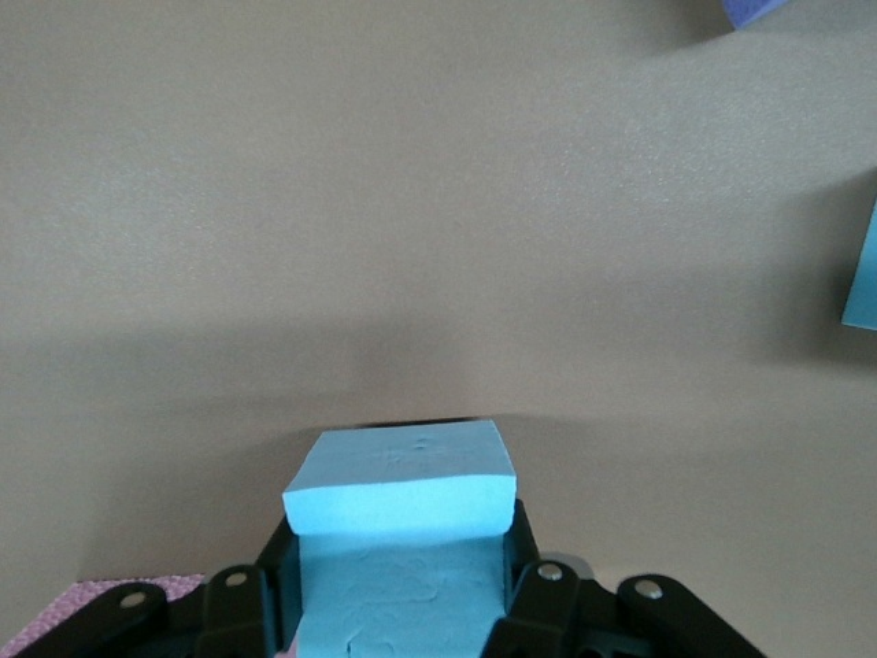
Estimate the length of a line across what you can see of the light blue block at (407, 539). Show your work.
Physical span ≈ 5.2 cm
Endpoints: (300, 539), (502, 539)
Span in pixels = 502 - 300 = 202 px
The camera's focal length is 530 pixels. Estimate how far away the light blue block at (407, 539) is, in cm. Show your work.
Depth = focal length · physical span / span in pixels = 530 · 5.2 / 202 = 13.6 cm
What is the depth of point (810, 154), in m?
0.186
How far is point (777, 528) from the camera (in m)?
0.206
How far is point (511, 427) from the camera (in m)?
0.202
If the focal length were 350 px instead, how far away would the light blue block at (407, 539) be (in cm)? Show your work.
Depth = focal length · physical span / span in pixels = 350 · 5.2 / 202 = 9.0 cm
